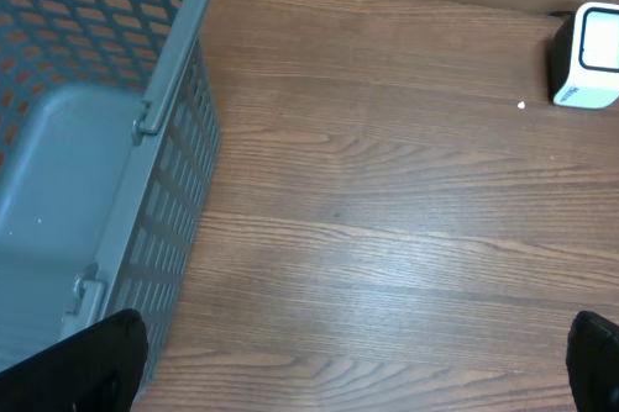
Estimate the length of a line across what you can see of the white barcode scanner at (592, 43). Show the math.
Physical size ~ 14.3 cm
Endpoints: (586, 108), (597, 2)
Size in the image = sqrt((597 - 586)**2 + (108 - 2)**2) = 107 px
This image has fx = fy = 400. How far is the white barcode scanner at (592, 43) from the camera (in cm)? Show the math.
Depth = focal length * physical size / size in the image = 400 * 14.3 / 107 = 53.5 cm
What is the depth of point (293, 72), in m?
0.58
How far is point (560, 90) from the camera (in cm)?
57.1
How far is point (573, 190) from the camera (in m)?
0.56
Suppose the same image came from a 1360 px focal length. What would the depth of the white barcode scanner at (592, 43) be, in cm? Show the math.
Depth = focal length * physical size / size in the image = 1360 * 14.3 / 107 = 181.8 cm
